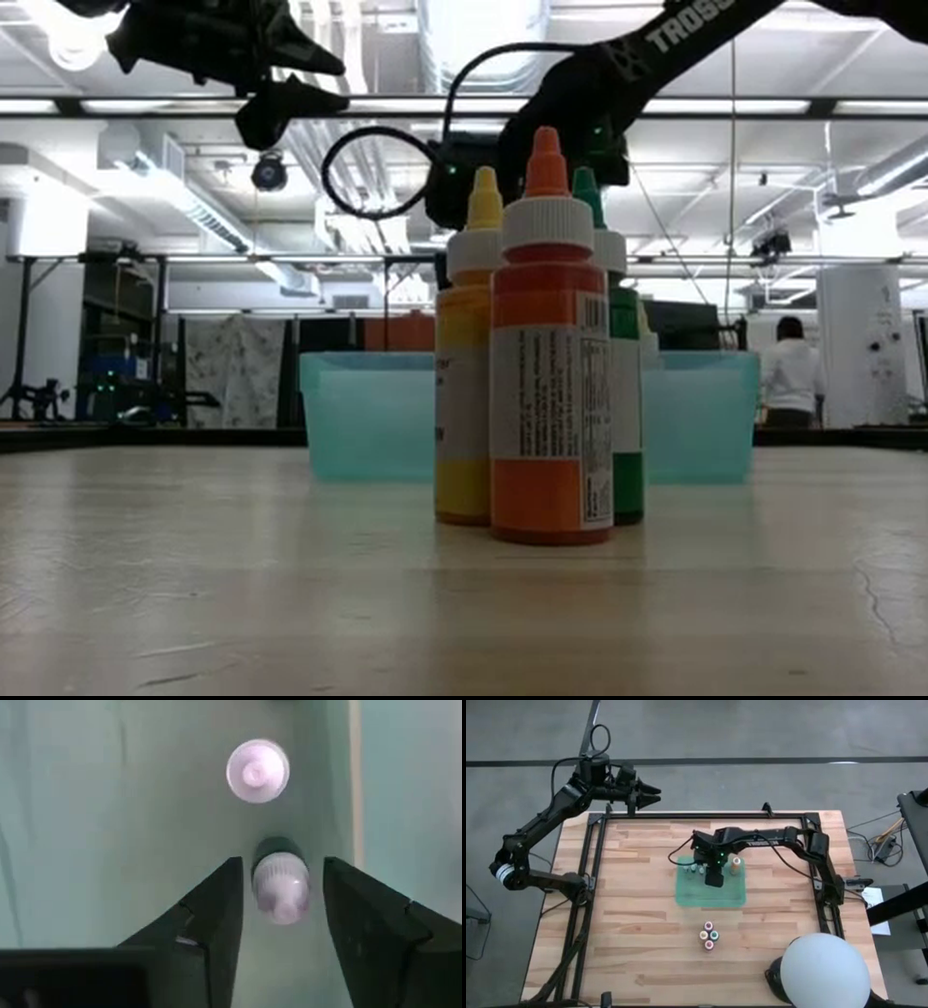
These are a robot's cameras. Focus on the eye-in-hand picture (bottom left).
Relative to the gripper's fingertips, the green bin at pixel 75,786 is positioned 7.9 centimetres to the left, 1.9 centimetres up and 3.2 centimetres forward.
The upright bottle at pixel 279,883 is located 1.5 centimetres from the end effector's fingertips.
